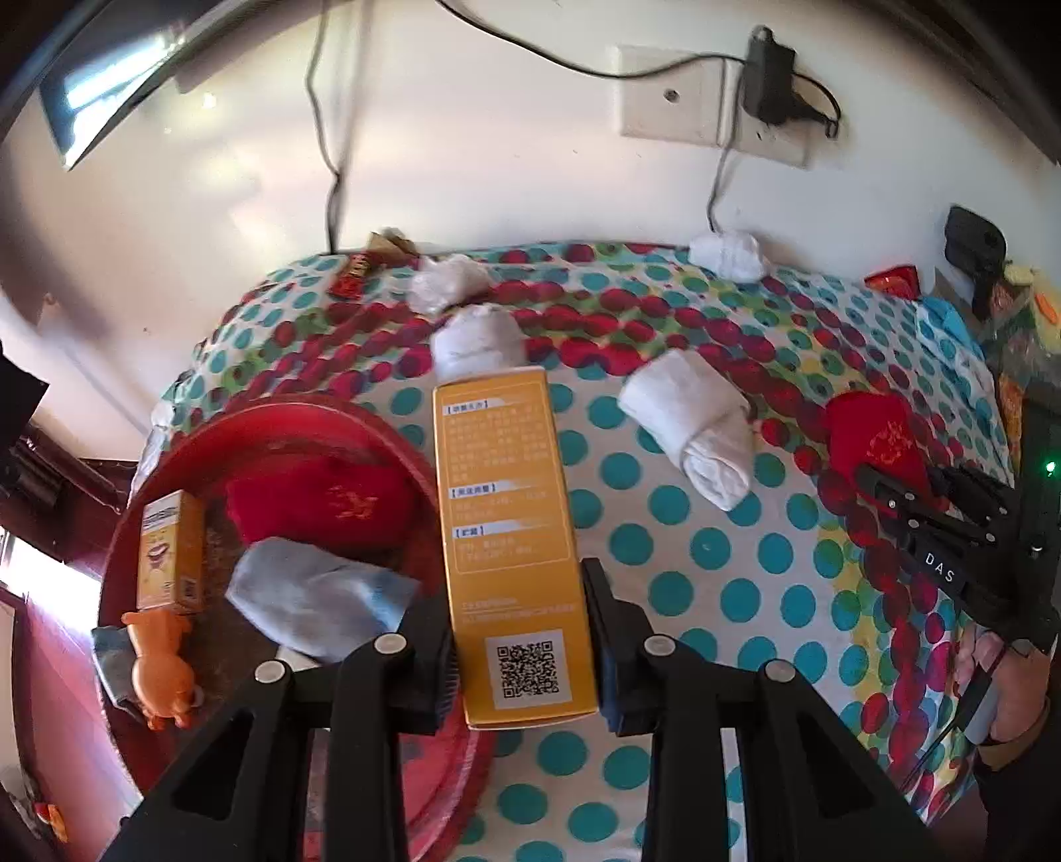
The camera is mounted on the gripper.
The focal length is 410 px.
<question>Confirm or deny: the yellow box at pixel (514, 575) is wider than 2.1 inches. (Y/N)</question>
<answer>N</answer>
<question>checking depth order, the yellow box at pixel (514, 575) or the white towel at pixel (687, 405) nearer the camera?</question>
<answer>the yellow box</answer>
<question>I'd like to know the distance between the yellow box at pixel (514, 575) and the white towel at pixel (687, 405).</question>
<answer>around 5.7 inches</answer>
